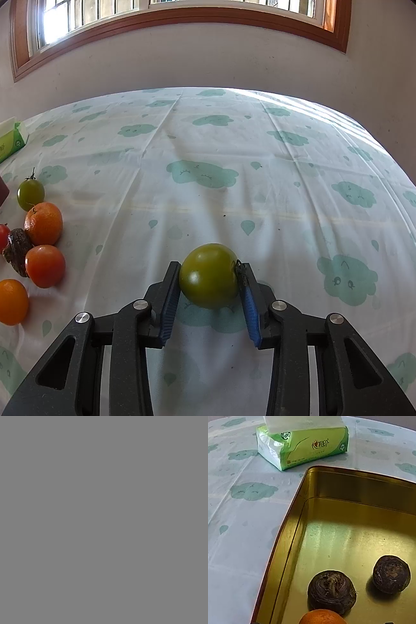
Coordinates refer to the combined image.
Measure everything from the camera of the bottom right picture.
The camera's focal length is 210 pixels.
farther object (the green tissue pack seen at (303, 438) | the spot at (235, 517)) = green tissue pack seen at (303, 438)
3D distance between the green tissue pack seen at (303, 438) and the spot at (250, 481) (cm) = 10.1
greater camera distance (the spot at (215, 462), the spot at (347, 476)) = spot at (215, 462)
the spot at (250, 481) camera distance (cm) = 30.5
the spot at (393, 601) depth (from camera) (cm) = 17.2
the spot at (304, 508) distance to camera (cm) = 24.9
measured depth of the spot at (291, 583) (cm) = 18.5
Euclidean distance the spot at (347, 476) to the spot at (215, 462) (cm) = 26.2
